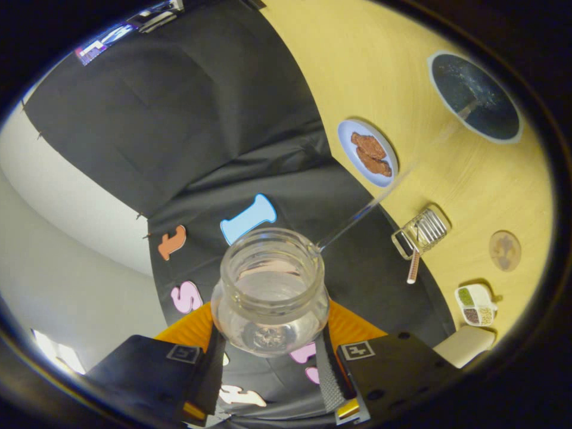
From where the picture was taken, point (277,175) is about 92.6 centimetres away.
From where the picture was taken, point (152,98) is about 59.5 centimetres away.
From where the picture was taken, point (200,106) is about 74.9 centimetres away.
From where the picture was taken, point (199,337) is about 8.0 centimetres away.
From where the picture was taken, point (145,264) is about 219.2 centimetres away.
